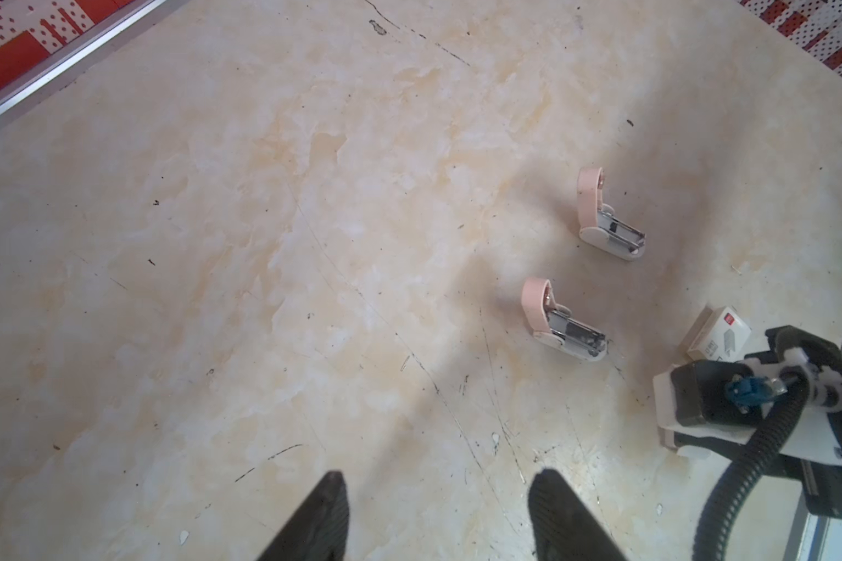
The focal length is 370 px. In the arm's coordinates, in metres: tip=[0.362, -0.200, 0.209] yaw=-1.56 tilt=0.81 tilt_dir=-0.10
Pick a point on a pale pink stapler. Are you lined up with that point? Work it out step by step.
Pale pink stapler: at (618, 239)
Going straight down, the gripper lands at: (405, 447)
Error right in the picture ≈ 0.190 m
Error up in the picture ≈ 0.164 m
Picture right, in the arm's axes = (cos(yaw), sin(yaw)) = (cos(-1.56), sin(-1.56)) = (0.011, -1.000)
Picture up, in the arm's axes = (-sin(yaw), cos(yaw)) = (1.000, 0.011)
Move = error right × picture right + error up × picture up = 0.190 × (0.011, -1.000) + 0.164 × (1.000, 0.011) = (0.166, -0.188) m
New position = tip + move = (0.362, -0.200) + (0.166, -0.188) = (0.528, -0.388) m
Distance to move = √(0.166² + (-0.188)²) = 0.251 m
Lined up (within 0.02 m)? 0.251 ≥ 0.02, so no
